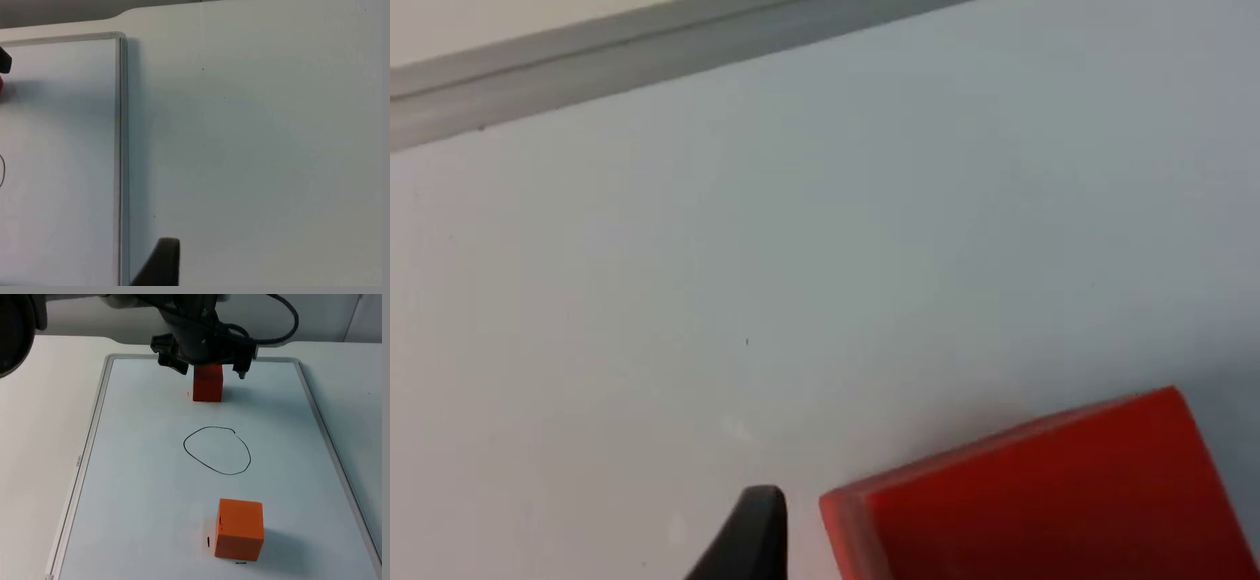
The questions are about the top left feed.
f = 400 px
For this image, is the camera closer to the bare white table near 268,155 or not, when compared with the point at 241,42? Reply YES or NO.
YES.
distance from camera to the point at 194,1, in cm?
It's roughly 75.7 cm from the lens.
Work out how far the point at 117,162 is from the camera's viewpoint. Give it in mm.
Estimated at 480 mm.
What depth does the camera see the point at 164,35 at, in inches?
It's about 26.1 in away.
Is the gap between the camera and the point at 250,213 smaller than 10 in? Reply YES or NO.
NO.
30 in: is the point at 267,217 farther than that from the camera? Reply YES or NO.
NO.
